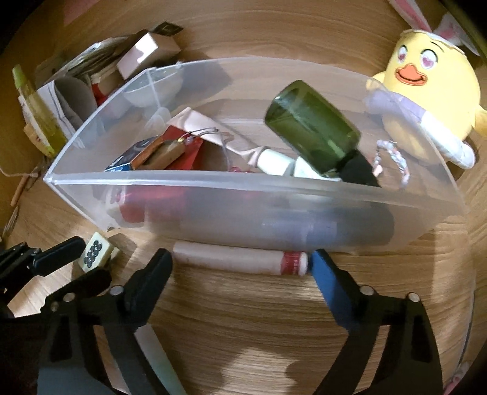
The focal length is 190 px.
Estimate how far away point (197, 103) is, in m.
0.193
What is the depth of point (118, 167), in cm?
10.0
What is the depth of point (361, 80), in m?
0.135
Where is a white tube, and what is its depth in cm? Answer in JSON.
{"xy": [240, 260], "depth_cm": 10.7}
